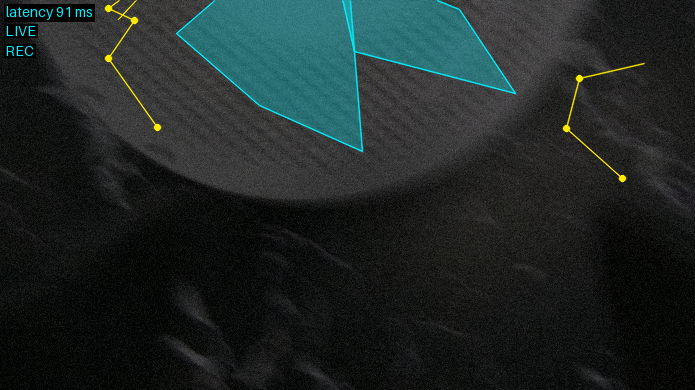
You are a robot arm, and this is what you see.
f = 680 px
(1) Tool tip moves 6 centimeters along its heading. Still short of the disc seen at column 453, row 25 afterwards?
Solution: yes
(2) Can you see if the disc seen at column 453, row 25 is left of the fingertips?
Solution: no
